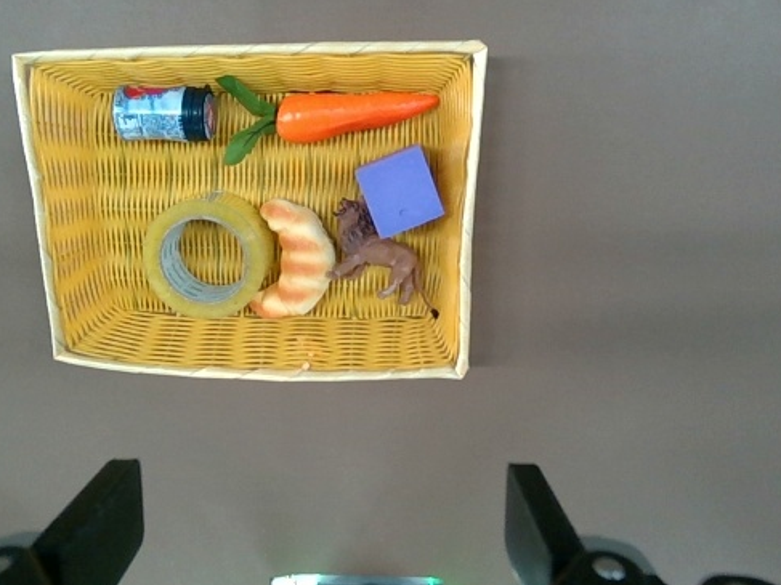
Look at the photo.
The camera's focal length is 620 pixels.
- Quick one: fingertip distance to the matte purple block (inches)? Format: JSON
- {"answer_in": 14.9}
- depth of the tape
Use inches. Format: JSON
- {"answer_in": 22.8}
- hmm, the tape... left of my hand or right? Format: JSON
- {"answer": "left"}
